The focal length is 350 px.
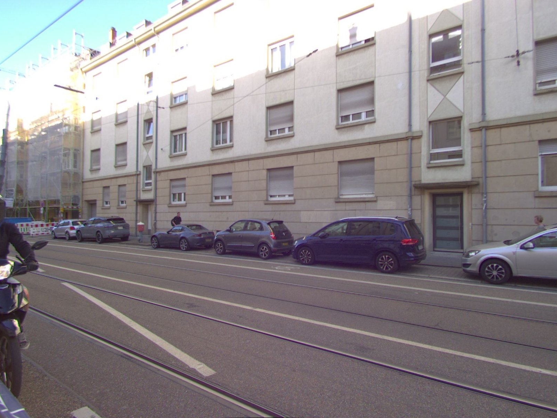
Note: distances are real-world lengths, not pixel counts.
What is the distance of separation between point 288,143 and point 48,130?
25.7m

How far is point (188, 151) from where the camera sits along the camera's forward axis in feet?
72.1

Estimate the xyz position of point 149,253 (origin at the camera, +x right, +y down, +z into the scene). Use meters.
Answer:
(-5.85, 1.97, 15.53)

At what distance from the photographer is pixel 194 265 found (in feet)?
35.9

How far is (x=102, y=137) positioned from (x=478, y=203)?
1095 inches

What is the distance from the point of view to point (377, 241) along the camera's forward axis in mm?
10534

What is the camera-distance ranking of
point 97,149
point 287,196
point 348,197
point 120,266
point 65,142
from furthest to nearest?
point 65,142, point 97,149, point 287,196, point 348,197, point 120,266

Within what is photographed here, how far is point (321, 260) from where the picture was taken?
11713 mm

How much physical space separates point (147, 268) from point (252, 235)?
4.55 metres

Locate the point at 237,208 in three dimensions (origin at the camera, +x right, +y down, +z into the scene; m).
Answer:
(-2.26, -0.01, 19.28)

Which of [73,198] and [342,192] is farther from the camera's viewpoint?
[73,198]

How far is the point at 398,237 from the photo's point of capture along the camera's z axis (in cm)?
1030

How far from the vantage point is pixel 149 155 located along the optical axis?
24.6m

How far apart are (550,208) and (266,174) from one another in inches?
458

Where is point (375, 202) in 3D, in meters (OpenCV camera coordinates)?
(4.04, -0.27, 14.74)

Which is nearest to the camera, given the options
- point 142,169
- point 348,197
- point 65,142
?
point 348,197

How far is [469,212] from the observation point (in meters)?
12.7

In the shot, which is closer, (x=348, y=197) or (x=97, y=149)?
(x=348, y=197)

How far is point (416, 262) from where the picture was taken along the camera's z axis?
10.2m

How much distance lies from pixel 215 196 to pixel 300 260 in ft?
32.6

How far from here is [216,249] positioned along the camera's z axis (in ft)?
48.9

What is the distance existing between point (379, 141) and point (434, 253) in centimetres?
483

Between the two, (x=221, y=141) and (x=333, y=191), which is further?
(x=221, y=141)
